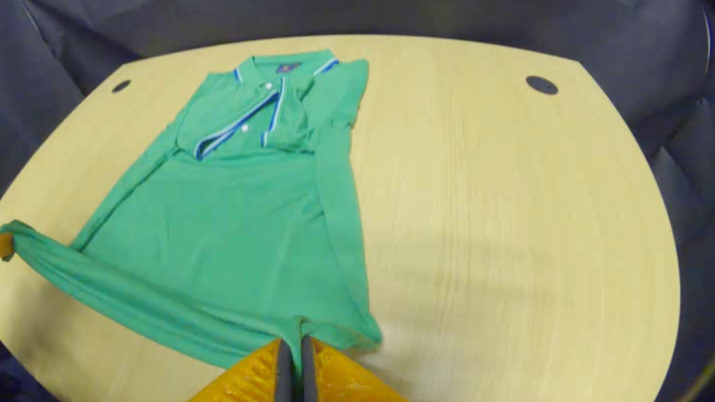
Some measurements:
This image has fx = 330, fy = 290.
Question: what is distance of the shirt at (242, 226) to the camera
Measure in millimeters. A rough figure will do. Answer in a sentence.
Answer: The depth is 286mm.

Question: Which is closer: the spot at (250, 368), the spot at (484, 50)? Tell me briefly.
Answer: The spot at (250, 368), it seems.

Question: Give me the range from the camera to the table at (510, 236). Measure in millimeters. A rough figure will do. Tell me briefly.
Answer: Looks like 259mm.

